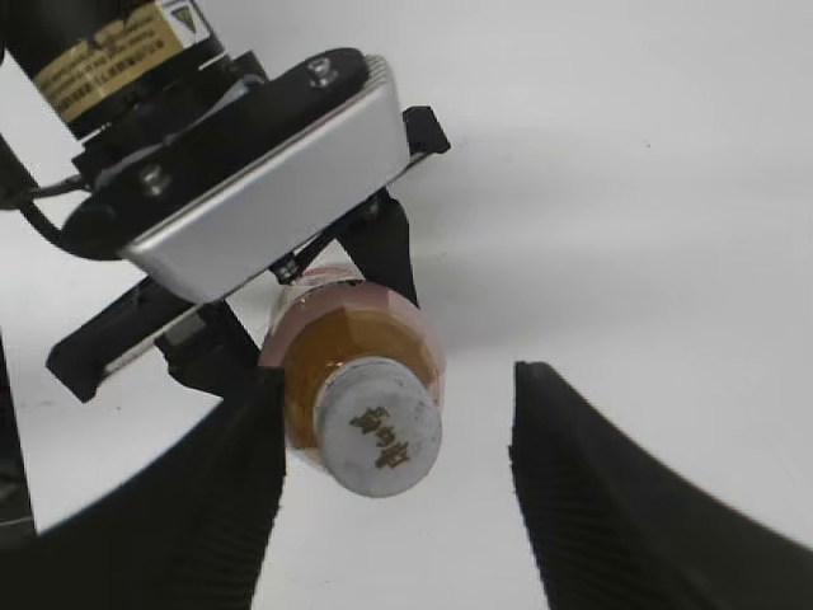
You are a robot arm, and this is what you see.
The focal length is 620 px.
Q: how far are the fingertips from the white cap seen at column 379, row 428? ~0.6 centimeters
In this picture, the bottle seen at column 323, row 343 is left of the gripper or right? Left
How far ahead of your fingertips is the bottle seen at column 323, row 343, counting only the way the gripper faces? ~3.3 centimeters
